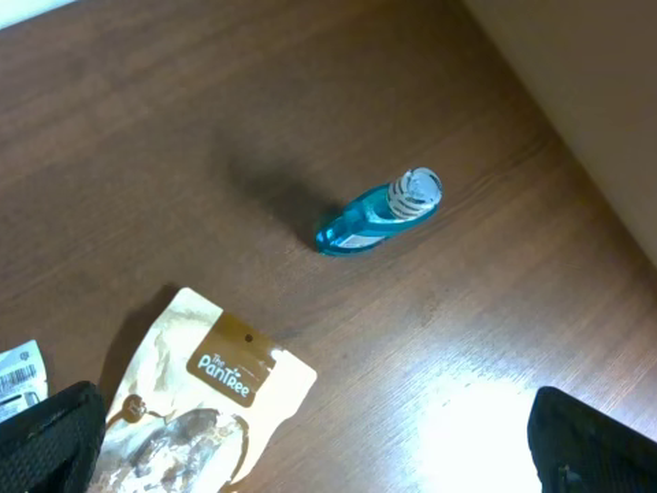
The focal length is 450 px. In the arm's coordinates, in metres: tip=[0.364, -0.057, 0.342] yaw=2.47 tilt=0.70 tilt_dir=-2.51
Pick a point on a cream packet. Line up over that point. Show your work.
Cream packet: at (214, 385)
Spot straight below the gripper: (237, 365)
Error right in the picture ≈ -0.020 m
Error up in the picture ≈ -0.017 m
Picture right, in the arm's axes = (cos(yaw), sin(yaw)) = (cos(2.47), sin(2.47)) = (-0.783, 0.622)
Picture up, in the arm's axes = (-sin(yaw), cos(yaw)) = (-0.622, -0.783)
Move = error right × picture right + error up × picture up = -0.020 × (-0.783, 0.622) + (-0.017) × (-0.622, -0.783) = (0.026, 0.001) m
Target = tip + move = (0.364, -0.057) + (0.026, 0.001) = (0.390, -0.056) m
Distance to move = √(0.026² + 0.001²) = 0.026 m
Lined up already (within 0.02 m)? 0.026 ≥ 0.02, so no
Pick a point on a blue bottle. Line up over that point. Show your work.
Blue bottle: at (393, 207)
Spot straight below the gripper: (237, 365)
Error right in the picture ≈ 0.103 m
Error up in the picture ≈ 0.119 m
Picture right, in the arm's axes = (cos(yaw), sin(yaw)) = (cos(2.47), sin(2.47)) = (-0.783, 0.622)
Picture up, in the arm's axes = (-sin(yaw), cos(yaw)) = (-0.622, -0.783)
Move = error right × picture right + error up × picture up = 0.103 × (-0.783, 0.622) + 0.119 × (-0.622, -0.783) = (-0.155, -0.029) m
Target = tip + move = (0.364, -0.057) + (-0.155, -0.029) = (0.209, -0.086) m
Distance to move = √((-0.155)² + (-0.029)²) = 0.158 m
Lined up already (within 0.02 m)? 0.158 ≥ 0.02, so no
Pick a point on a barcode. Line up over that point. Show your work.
Barcode: at (22, 374)
Spot straight below the gripper: (237, 365)
Error right in the picture ≈ -0.180 m
Error up in the picture ≈ -0.009 m
Picture right, in the arm's axes = (cos(yaw), sin(yaw)) = (cos(2.47), sin(2.47)) = (-0.783, 0.622)
Picture up, in the arm's axes = (-sin(yaw), cos(yaw)) = (-0.622, -0.783)
Move = error right × picture right + error up × picture up = -0.180 × (-0.783, 0.622) + (-0.009) × (-0.622, -0.783) = (0.147, -0.105) m
Target = tip + move = (0.364, -0.057) + (0.147, -0.105) = (0.511, -0.162) m
Distance to move = √(0.147² + (-0.105)²) = 0.181 m
Lined up already (within 0.02 m)? 0.181 ≥ 0.02, so no
